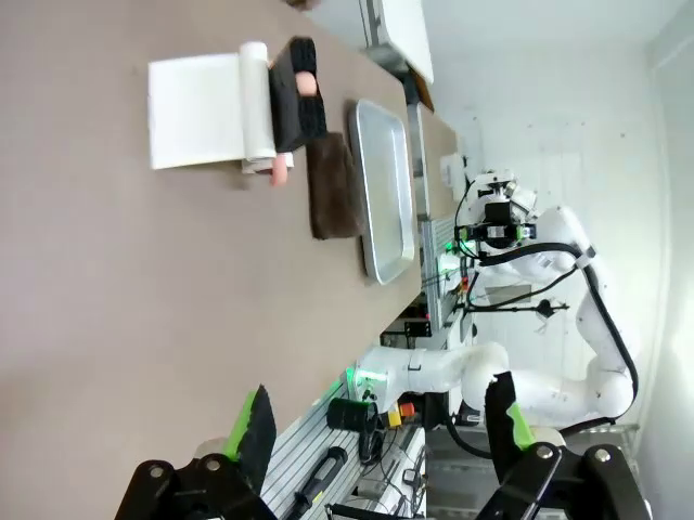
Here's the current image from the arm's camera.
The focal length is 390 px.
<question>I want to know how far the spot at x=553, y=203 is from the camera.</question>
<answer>3238 mm</answer>
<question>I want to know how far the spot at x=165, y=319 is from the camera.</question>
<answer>324 mm</answer>
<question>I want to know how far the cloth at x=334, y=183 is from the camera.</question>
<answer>591 mm</answer>
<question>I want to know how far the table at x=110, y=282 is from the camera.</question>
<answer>274 mm</answer>
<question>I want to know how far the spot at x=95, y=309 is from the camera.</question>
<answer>260 mm</answer>
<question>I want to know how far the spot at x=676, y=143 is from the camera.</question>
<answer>2347 mm</answer>
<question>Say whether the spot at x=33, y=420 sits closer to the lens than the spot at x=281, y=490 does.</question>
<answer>Yes</answer>
